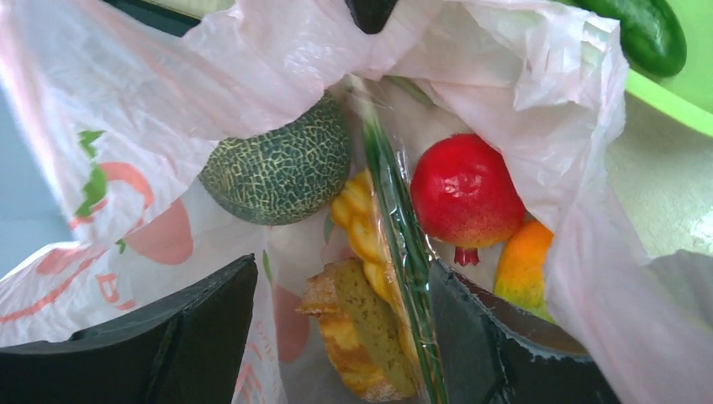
how far forward must the claw go to be level with the dark green round fruit at (273, 174) -> 9.5 centimeters
How far are the tips of the gripper jaws from the red fruit at (468, 206)? -> 9.9 centimeters
Estimate the distance between the fingertips and the cucumber at (652, 31). -> 21.1 centimeters
gripper axis vs the dark green round fruit at (273, 174): inside 4 centimeters? -> No
Measure the gap from the fingertips to the bread at (355, 316). -> 13.0 centimeters
